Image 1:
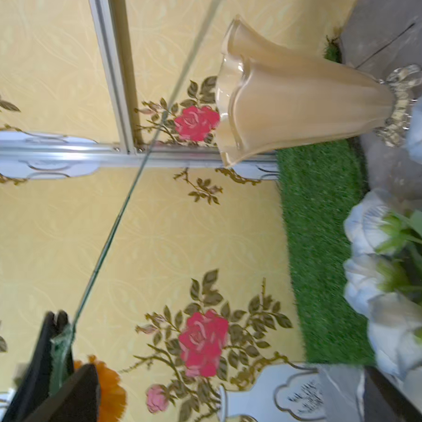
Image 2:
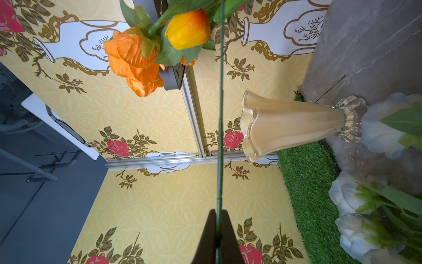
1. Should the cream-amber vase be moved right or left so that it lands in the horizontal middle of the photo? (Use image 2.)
left
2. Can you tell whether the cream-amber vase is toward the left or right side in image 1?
right
